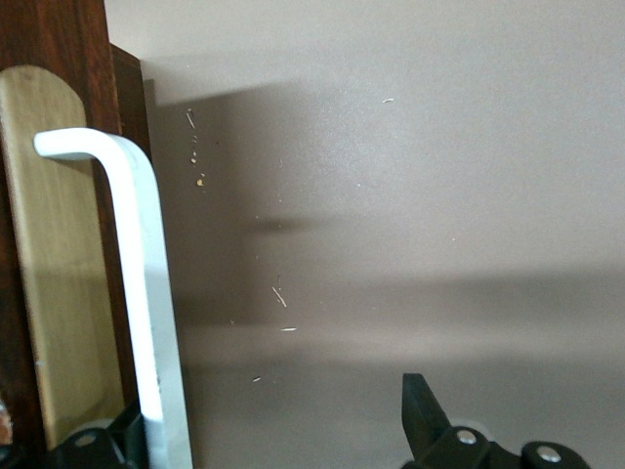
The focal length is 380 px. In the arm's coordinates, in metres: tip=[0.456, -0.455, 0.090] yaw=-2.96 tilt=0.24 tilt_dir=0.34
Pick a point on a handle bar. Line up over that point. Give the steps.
Handle bar: at (146, 293)
Spot straight below the gripper: (334, 311)
Error right in the image ≈ -0.027 m
Error up in the image ≈ 0.053 m
Image right, in the arm's axes = (cos(yaw), sin(yaw)) = (cos(-2.96), sin(-2.96)) = (-0.984, -0.181)
Image up, in the arm's axes = (-sin(yaw), cos(yaw)) = (0.181, -0.984)
Move = error right × image right + error up × image up = -0.027 × (-0.984, -0.181) + 0.053 × (0.181, -0.984) = (0.036, -0.047) m
New position = tip + move = (0.456, -0.455) + (0.036, -0.047) = (0.492, -0.502) m
Length of the move = √(0.036² + (-0.047)²) = 0.059 m
Already lined up (within 0.02 m)? 0.059 ≥ 0.02, so no
